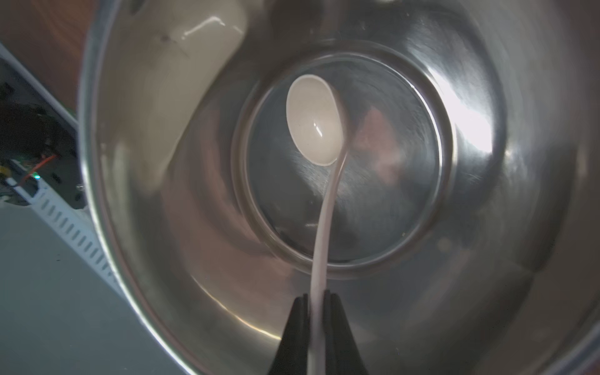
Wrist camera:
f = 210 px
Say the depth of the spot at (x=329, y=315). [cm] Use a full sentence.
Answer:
The spot at (x=329, y=315) sits 7.7 cm from the camera.
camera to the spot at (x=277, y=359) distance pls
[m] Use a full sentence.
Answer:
The spot at (x=277, y=359) sits 0.061 m from the camera.
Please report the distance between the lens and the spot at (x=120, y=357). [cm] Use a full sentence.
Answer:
The spot at (x=120, y=357) sits 31.0 cm from the camera.
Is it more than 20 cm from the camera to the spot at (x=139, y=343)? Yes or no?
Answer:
Yes.
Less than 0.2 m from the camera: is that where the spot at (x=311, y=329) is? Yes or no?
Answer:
Yes.
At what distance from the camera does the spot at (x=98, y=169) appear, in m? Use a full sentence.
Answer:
Along the camera's viewing axis, the spot at (x=98, y=169) is 0.098 m out.
